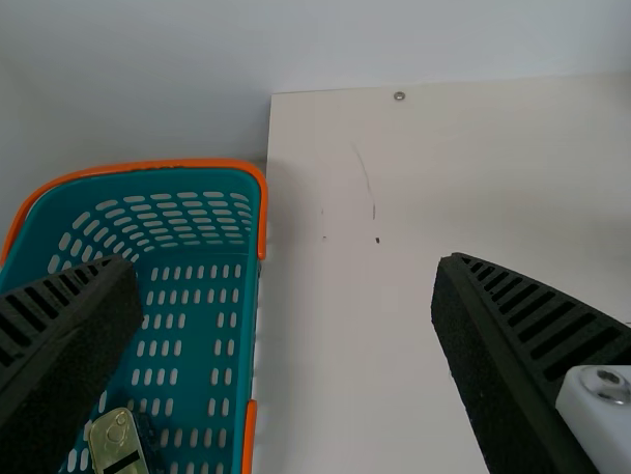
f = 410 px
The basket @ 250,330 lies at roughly 352mm from the camera.
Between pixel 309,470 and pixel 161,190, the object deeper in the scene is pixel 161,190.
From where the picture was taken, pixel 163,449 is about 499mm away.
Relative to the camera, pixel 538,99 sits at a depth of 509mm.
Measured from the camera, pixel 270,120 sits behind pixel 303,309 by 116mm.
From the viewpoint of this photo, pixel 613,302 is 391mm away.
